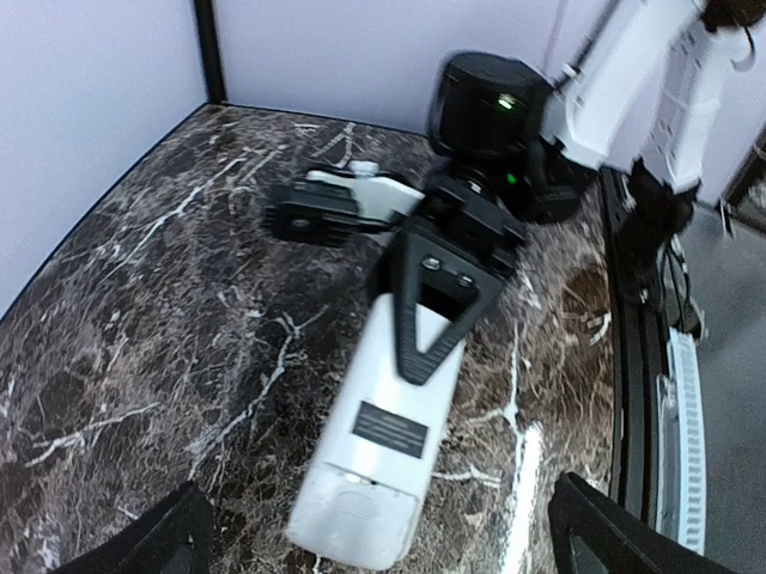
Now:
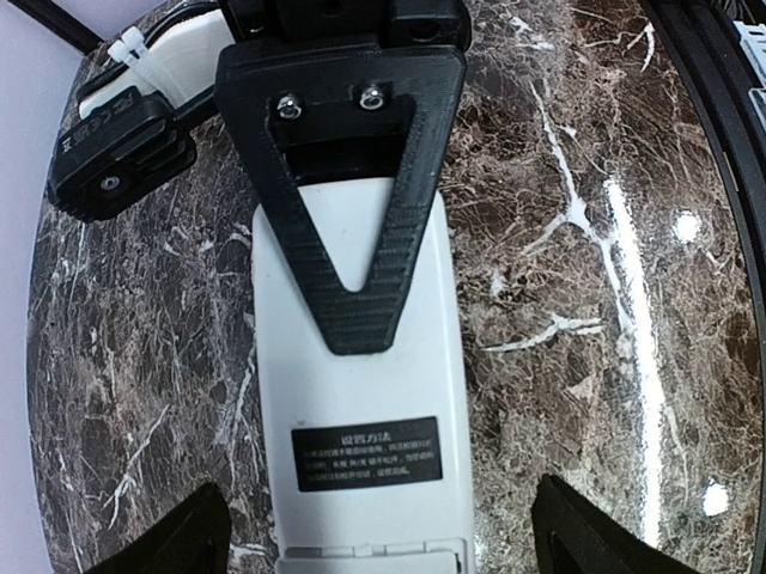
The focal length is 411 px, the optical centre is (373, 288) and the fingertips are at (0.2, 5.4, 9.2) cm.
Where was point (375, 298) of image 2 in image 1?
[428, 360]
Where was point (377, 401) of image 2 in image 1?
[406, 407]
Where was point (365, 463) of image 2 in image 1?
[388, 433]
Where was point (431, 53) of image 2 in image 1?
[495, 277]
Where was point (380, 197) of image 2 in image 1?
[442, 325]
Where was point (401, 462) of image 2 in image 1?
[406, 441]
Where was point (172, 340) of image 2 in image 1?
[191, 360]
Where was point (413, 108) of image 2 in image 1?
[476, 295]
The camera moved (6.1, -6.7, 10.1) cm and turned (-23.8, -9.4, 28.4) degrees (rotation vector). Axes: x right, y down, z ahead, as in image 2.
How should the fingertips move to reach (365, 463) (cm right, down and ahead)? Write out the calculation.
Match in image 1: (388, 433)
Lens distortion: small
Without the rotation = (388, 433) rotated by (23.8, 9.4, -28.4) degrees = (477, 224)
Parallax in y = 224 - 463 = -239 px
Pixels from centre = 224 - 288 = -64 px
Depth = (focal length × move down - pixels from centre × move ahead) / parallax = (411 × (-6.7) - (-64) × 10.1) / (-239) = (-2753.7 - (-646.4)) / (-239) = -2107.3 / (-239) = 8.8 cm
Right of the camera ≈ -0.2 cm
Down from the camera ≈ 4.0 cm
Offset = (right, down, depth) - fingertips = (-0.2, 4.0, 8.8) - (0.2, 5.4, 9.2) = (-0.4, -1.4, -0.4) cm
Would closing now pinch that exact spot? maybe
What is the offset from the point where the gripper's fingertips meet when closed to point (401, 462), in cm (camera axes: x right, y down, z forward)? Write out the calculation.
Match in image 1: (406, 441)
Lens distortion: small
Without the rotation = (406, 441) rotated by (23.8, 9.4, -28.4) degrees = (497, 222)
Parallax in y = 222 - 462 = -240 px
Pixels from centre = 222 - 288 = -66 px
Depth = (focal length × move down - pixels from centre × move ahead) / parallax = (411 × (-6.7) - (-66) × 10.1) / (-240) = (-2753.7 - (-666.6)) / (-240) = -2087.1 / (-240) = 8.7 cm
Right of the camera ≈ 0.6 cm
Down from the camera ≈ 3.9 cm
Offset = (right, down, depth) - fingertips = (0.6, 3.9, 8.7) - (0.2, 5.4, 9.2) = (0.4, -1.5, -0.5) cm
Would closing now pinch that exact spot? maybe
